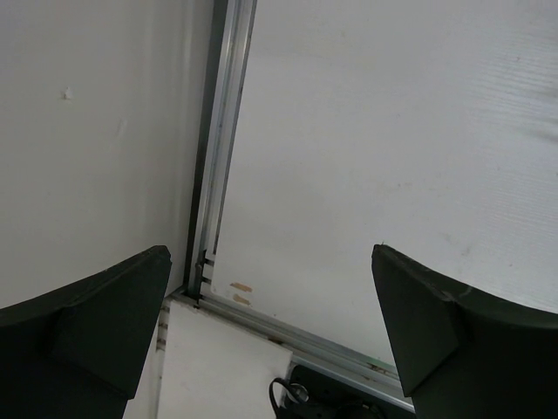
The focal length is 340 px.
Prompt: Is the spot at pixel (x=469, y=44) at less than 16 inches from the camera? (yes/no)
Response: Yes.

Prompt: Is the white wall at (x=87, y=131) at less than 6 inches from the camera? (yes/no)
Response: No.

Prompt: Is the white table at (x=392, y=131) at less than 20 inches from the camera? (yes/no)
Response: Yes.

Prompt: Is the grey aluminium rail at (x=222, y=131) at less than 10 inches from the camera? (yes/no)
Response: No.

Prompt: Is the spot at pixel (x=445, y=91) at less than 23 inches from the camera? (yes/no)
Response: Yes.

